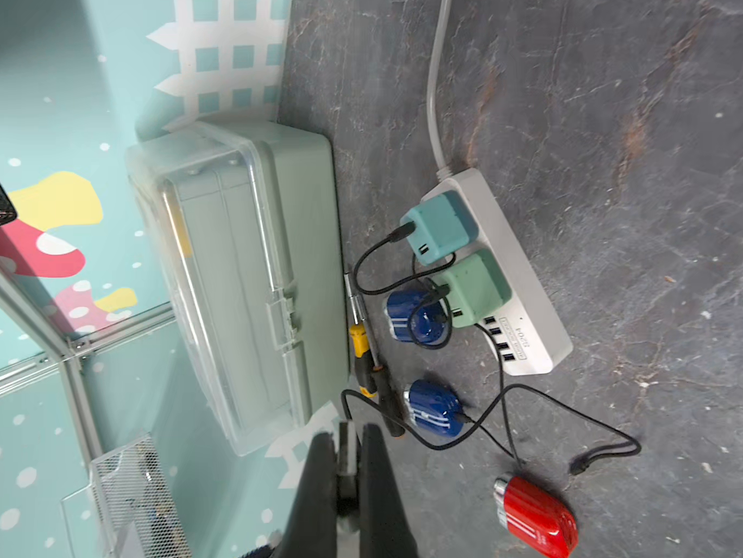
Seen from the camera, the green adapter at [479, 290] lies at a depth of 0.263 m.
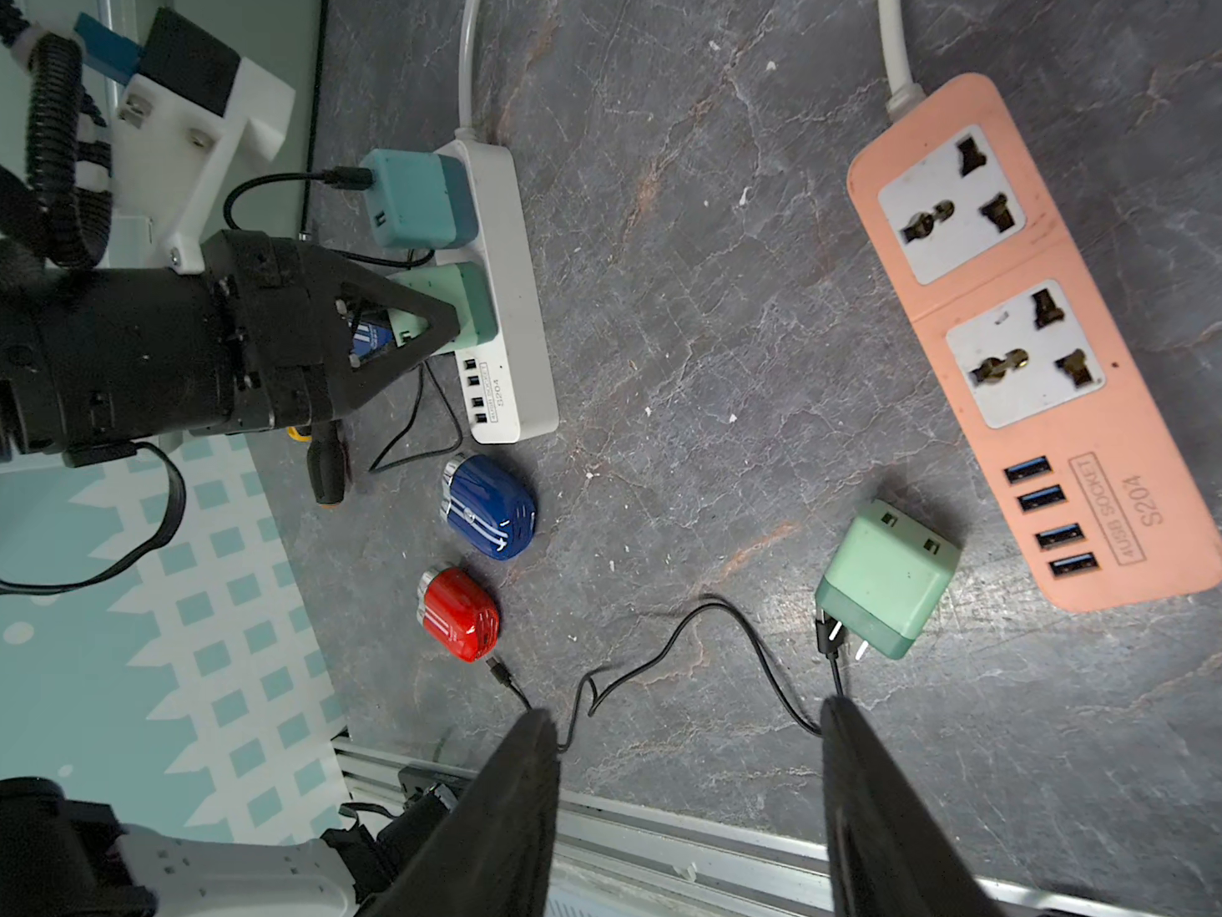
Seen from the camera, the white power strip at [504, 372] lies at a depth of 0.329 m.
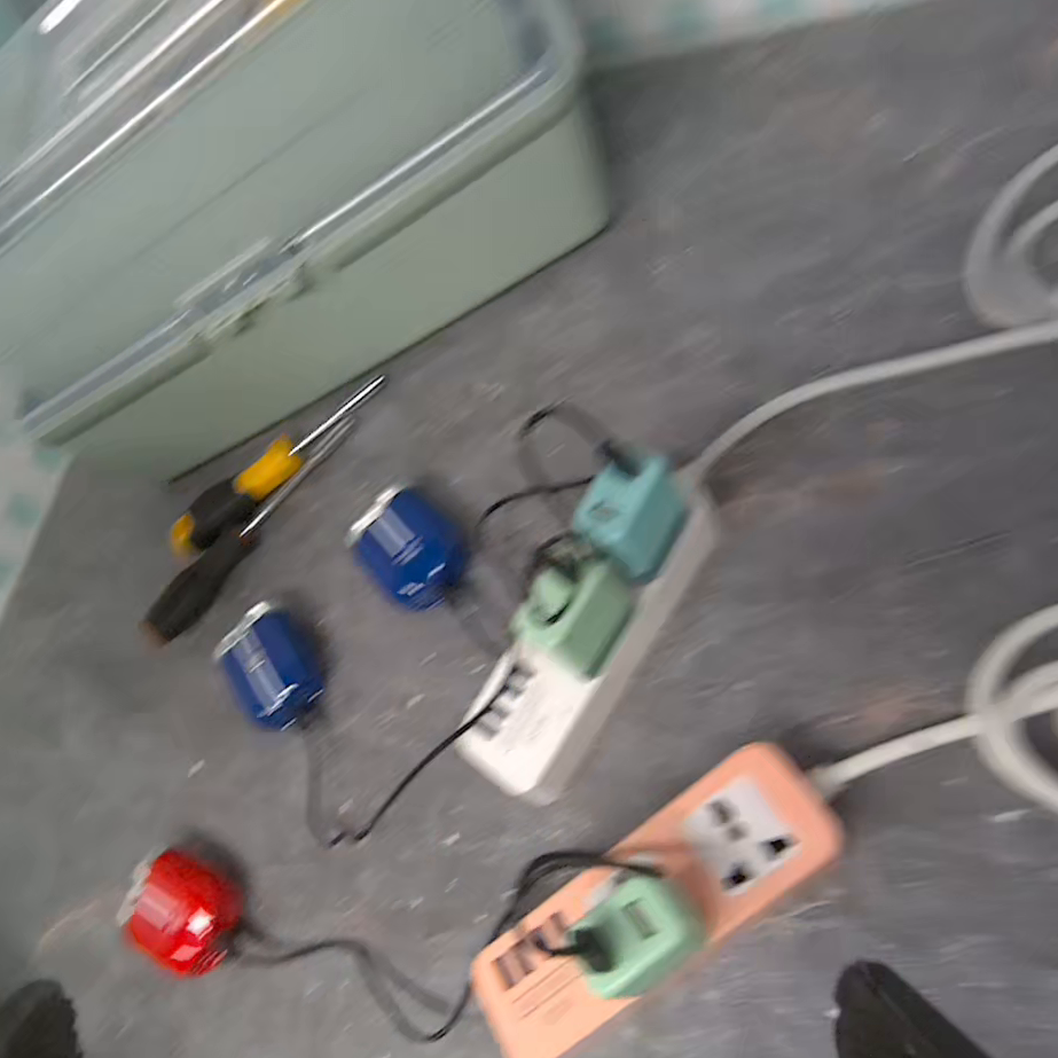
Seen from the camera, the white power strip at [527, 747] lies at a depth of 0.361 m.
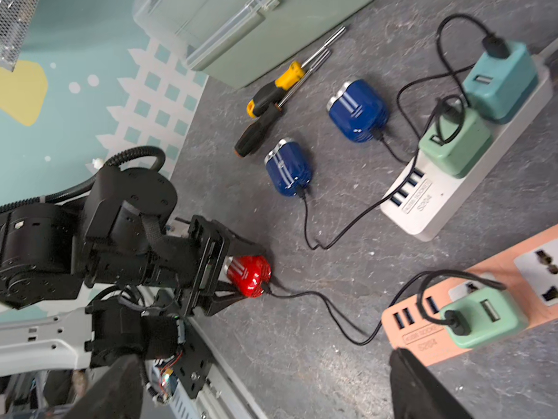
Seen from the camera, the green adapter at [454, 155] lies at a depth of 0.243 m.
